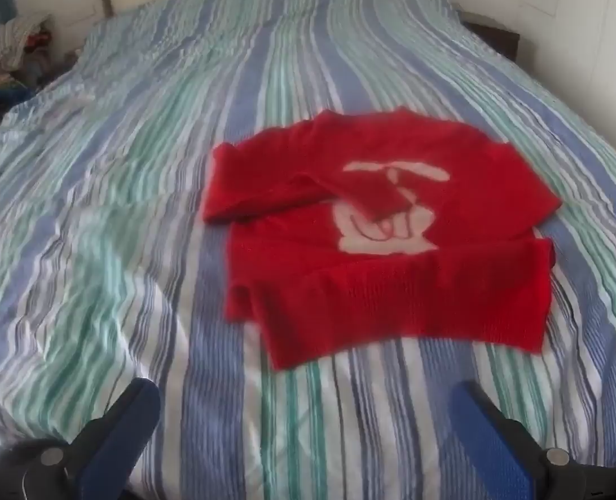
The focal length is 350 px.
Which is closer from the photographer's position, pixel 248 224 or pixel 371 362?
pixel 371 362

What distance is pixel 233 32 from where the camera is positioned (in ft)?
3.68

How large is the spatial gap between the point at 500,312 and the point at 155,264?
14.28 inches

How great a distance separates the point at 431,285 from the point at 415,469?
15.6 cm

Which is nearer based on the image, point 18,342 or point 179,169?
point 18,342

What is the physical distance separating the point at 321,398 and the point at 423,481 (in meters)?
0.11

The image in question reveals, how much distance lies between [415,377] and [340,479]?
105 mm

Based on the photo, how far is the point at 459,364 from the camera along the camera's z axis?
0.27 m

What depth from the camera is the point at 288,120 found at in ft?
1.82

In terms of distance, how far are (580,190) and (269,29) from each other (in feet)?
3.74

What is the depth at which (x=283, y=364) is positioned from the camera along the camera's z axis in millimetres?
281

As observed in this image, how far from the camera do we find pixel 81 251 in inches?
15.22

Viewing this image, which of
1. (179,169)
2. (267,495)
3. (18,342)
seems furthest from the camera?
(179,169)

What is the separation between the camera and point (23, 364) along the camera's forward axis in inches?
10.82

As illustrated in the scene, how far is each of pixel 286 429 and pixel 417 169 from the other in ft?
1.19

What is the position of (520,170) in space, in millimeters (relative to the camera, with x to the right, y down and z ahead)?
(299, -119, 421)

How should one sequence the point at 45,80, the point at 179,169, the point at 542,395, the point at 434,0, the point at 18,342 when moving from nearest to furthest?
the point at 542,395
the point at 18,342
the point at 179,169
the point at 434,0
the point at 45,80

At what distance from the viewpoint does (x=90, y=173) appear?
0.51 metres

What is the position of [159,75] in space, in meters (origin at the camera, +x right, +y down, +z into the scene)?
(-0.410, -0.501, 0.835)

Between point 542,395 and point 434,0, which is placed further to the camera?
point 434,0

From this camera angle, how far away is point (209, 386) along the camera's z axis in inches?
10.53

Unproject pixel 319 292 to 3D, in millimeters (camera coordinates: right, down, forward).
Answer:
(10, 36, 299)

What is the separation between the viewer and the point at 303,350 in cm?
28.7
